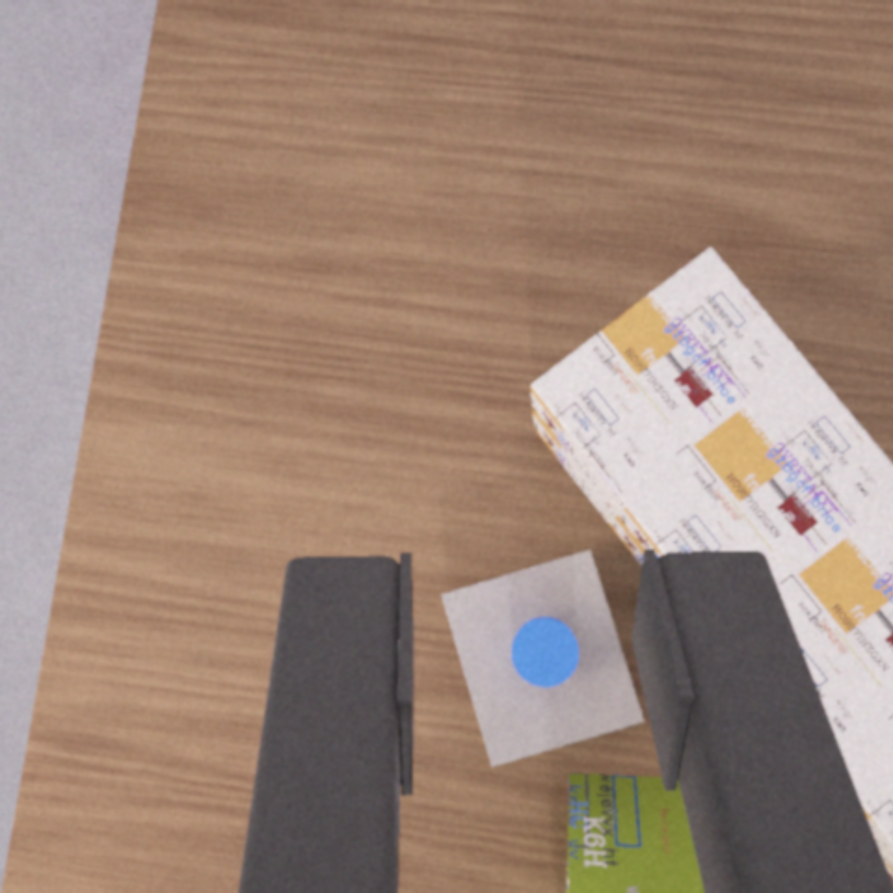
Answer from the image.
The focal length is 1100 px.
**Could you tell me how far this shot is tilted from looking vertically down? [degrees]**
9

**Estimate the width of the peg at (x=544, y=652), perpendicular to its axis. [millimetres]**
24

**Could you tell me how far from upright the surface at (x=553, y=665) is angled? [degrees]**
90

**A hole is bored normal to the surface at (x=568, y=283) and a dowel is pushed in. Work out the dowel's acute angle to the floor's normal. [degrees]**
0

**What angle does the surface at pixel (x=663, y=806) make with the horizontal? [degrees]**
57

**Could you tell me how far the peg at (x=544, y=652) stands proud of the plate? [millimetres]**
23

